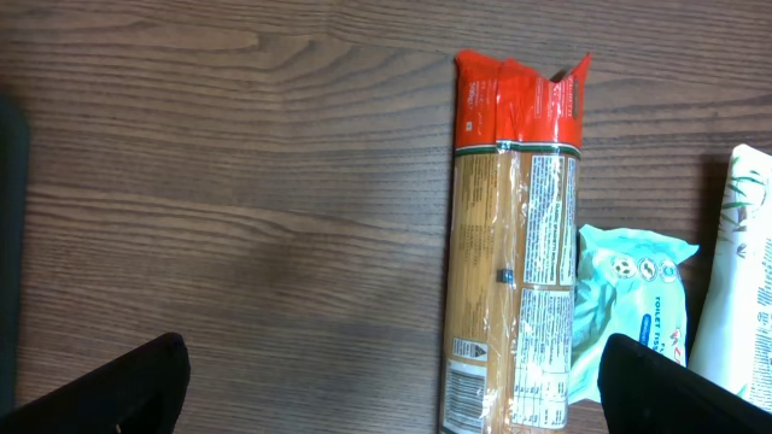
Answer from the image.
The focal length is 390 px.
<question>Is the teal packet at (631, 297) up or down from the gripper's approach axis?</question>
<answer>Go down.</answer>
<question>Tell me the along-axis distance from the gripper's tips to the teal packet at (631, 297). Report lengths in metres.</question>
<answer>Something like 0.124 m.</answer>
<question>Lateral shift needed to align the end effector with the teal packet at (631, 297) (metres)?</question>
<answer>0.151 m right, roughly.</answer>
